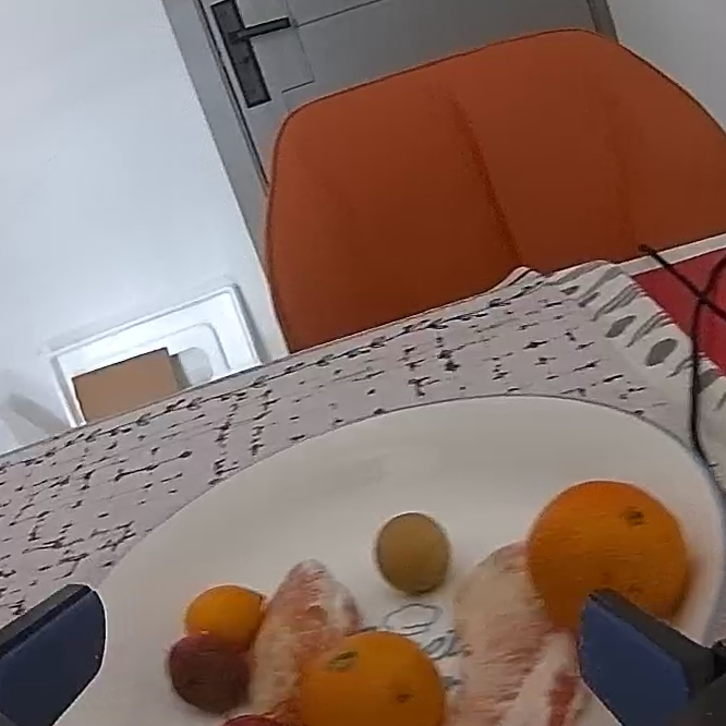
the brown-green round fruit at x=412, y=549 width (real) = 25 mm
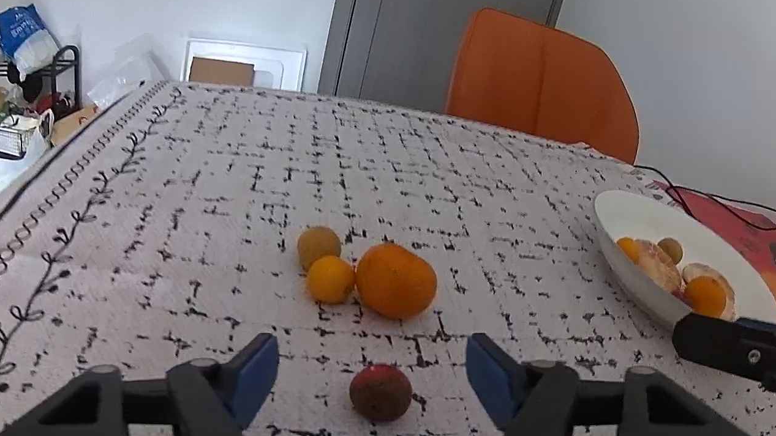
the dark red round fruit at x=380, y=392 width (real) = 26 mm
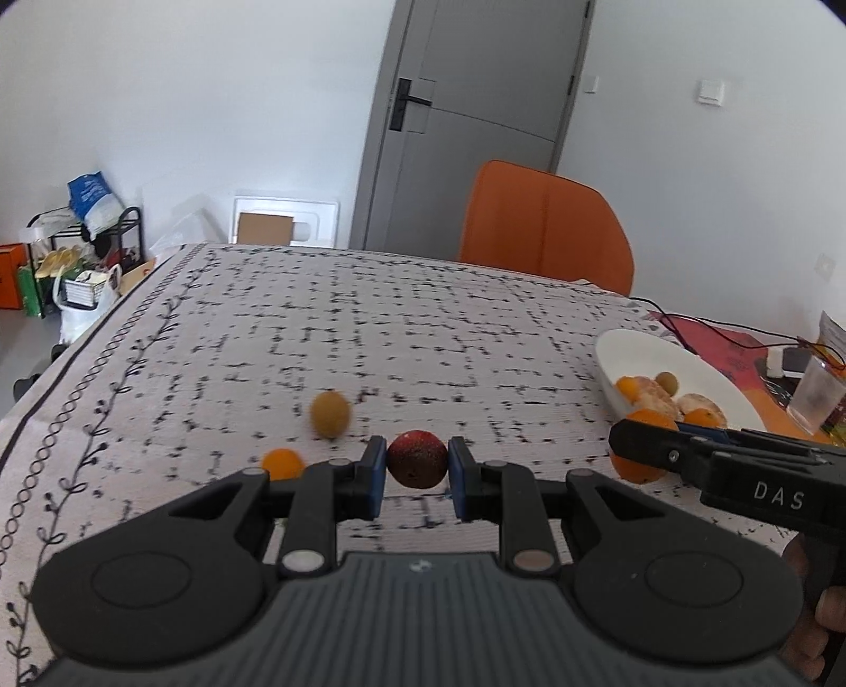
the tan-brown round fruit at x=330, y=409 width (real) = 24 mm
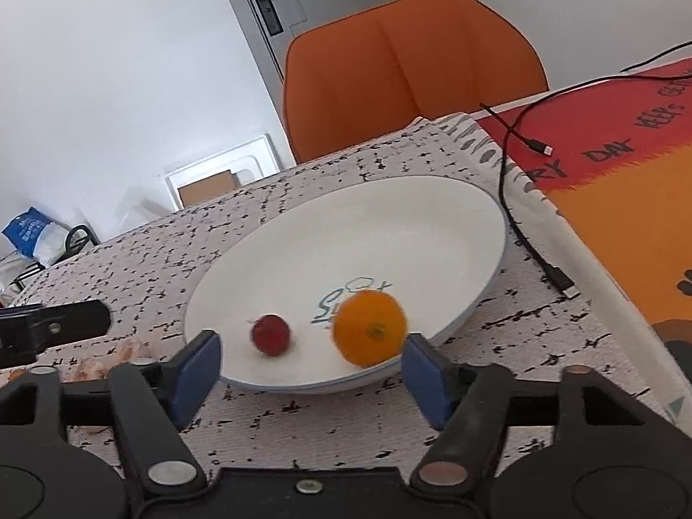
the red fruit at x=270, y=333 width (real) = 24 mm
